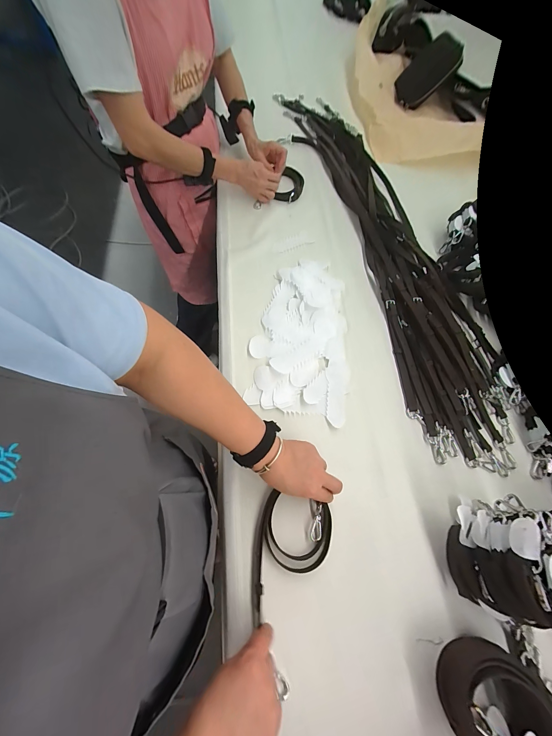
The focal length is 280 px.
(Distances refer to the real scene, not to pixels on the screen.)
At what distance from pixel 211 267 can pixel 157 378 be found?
2.075 feet

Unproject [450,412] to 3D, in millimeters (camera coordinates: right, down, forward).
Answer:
(330, 84, 530)

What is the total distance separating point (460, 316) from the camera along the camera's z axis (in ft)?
2.088

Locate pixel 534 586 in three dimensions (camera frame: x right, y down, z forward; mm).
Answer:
(305, 257, 331)

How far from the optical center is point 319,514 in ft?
1.418

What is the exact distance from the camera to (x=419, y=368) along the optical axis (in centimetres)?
56.6

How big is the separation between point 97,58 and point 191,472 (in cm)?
72.3

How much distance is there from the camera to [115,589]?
16.5 cm

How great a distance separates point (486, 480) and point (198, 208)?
35.46 inches

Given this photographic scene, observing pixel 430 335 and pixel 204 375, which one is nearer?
pixel 204 375

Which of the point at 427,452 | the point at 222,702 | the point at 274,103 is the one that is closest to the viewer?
the point at 222,702

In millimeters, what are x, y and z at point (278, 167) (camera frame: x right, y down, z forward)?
(7, -509, 713)

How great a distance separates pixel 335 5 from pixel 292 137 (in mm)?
958

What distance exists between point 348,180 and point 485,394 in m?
0.649

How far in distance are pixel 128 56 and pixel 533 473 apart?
3.431ft

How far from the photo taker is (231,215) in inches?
27.09

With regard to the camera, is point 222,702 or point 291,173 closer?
point 222,702

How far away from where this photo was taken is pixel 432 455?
0.508 meters

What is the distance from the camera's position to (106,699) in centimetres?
15.0

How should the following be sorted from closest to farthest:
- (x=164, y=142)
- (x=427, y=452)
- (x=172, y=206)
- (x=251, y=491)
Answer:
(x=251, y=491) → (x=427, y=452) → (x=164, y=142) → (x=172, y=206)

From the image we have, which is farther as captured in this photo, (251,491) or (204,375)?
(251,491)

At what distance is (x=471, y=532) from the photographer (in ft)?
1.346

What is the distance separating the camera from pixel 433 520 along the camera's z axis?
0.469 meters
